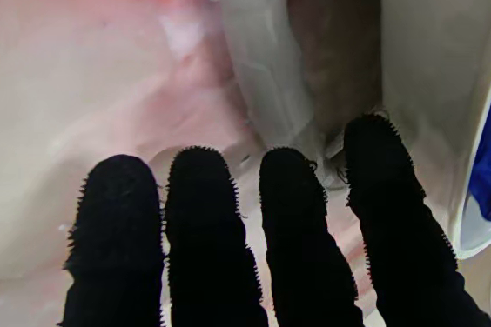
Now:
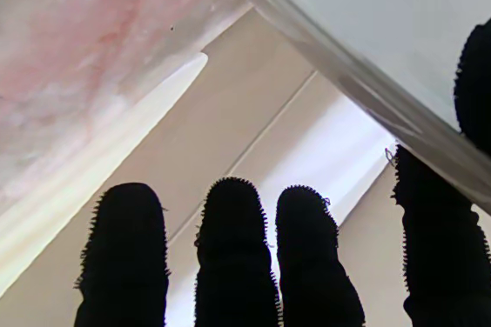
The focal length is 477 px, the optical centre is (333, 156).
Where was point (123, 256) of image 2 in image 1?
on the gripper
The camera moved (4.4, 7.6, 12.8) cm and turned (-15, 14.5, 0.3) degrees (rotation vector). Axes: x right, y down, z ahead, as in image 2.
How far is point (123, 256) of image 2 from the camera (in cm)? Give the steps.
In image 1: it moves with the camera, so can't triangulate
Estimated depth ≈ 9.8 cm
